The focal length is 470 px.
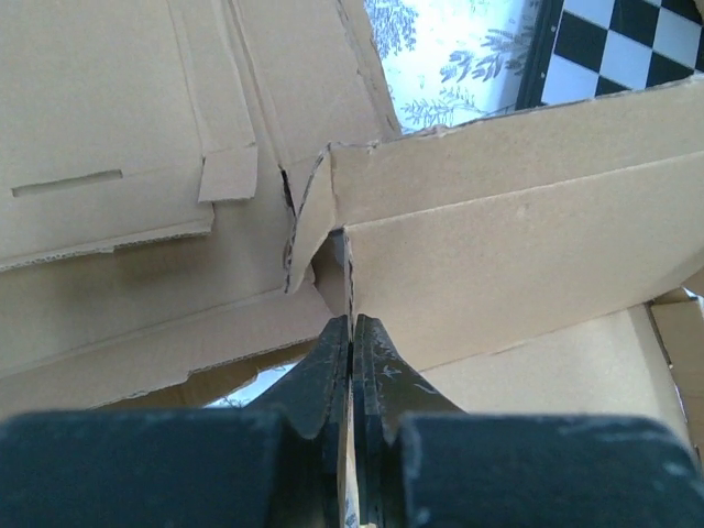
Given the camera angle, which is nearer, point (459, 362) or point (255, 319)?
point (255, 319)

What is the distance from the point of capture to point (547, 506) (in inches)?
1.13

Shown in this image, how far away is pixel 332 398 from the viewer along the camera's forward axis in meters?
0.08

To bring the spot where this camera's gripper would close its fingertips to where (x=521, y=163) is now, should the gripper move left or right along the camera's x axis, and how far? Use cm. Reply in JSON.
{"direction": "right", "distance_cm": 4.4}

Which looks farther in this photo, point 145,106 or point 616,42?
point 616,42

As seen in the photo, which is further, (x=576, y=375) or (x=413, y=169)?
(x=576, y=375)

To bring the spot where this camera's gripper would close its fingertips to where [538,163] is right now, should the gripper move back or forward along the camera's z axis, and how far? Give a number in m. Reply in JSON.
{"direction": "back", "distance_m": 0.020}

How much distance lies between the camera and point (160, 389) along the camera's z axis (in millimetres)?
207

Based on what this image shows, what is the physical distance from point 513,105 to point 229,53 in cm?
18.5

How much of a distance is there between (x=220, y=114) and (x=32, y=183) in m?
0.10

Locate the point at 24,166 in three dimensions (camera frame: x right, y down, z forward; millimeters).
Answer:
(-159, -47, 233)

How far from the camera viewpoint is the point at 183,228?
0.23 meters

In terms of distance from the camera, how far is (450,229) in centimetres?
14.3

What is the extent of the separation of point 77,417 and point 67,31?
28.1 cm

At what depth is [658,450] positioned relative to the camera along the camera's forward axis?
0.101ft

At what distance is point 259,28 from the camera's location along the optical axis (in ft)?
0.87

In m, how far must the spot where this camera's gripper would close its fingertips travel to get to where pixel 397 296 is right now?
0.03

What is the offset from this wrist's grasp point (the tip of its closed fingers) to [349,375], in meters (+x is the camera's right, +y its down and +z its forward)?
(-0.003, 0.003, -0.052)

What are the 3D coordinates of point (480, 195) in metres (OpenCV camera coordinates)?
(0.036, -0.019, 0.133)

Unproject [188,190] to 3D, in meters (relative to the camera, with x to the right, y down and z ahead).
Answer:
(-0.081, -0.036, 0.238)

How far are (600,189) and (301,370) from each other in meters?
0.11

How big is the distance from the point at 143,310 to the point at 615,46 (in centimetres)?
33.6

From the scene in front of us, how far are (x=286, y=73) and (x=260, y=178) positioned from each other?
0.06m

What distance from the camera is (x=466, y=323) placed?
220mm

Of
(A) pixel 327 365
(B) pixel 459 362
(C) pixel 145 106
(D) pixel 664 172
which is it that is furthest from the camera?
(B) pixel 459 362

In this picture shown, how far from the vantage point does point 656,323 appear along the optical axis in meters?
0.28

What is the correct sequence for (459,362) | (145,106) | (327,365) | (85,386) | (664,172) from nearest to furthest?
(327,365)
(664,172)
(85,386)
(145,106)
(459,362)
